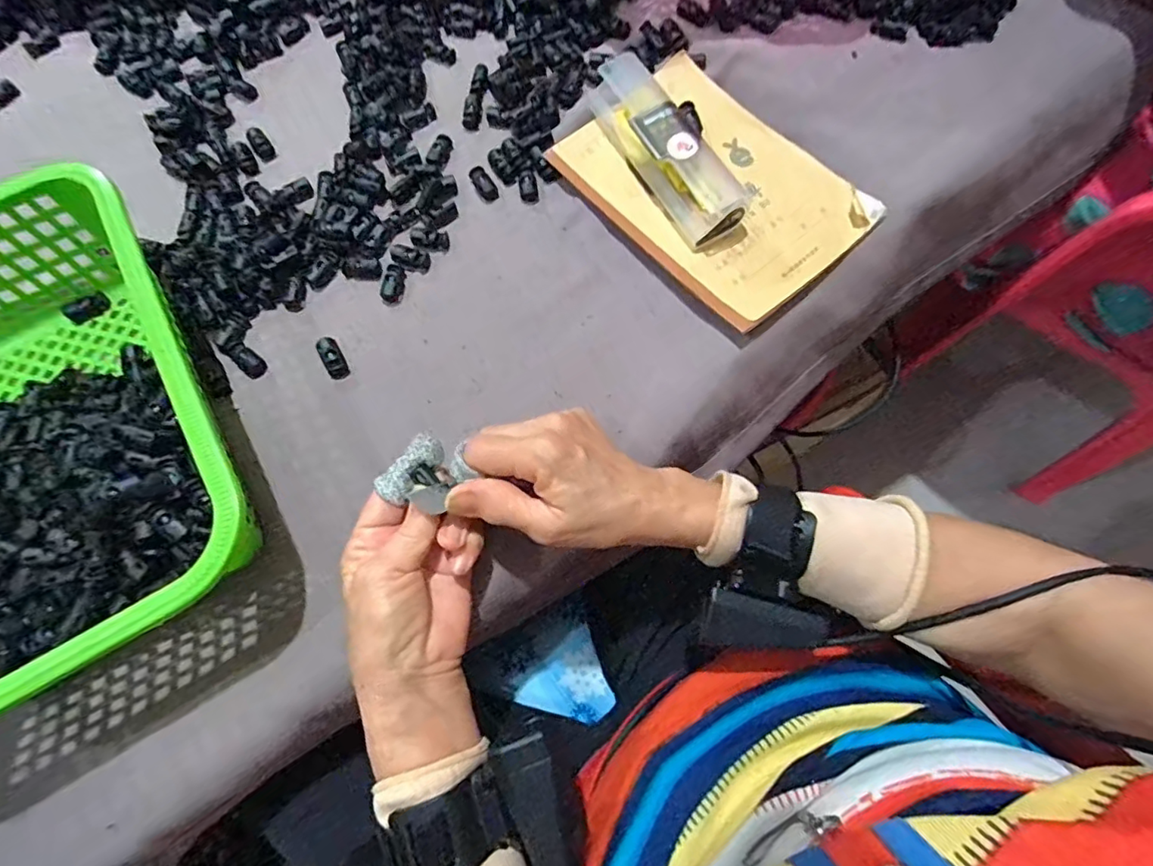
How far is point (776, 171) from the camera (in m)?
0.396
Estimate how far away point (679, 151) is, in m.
0.383
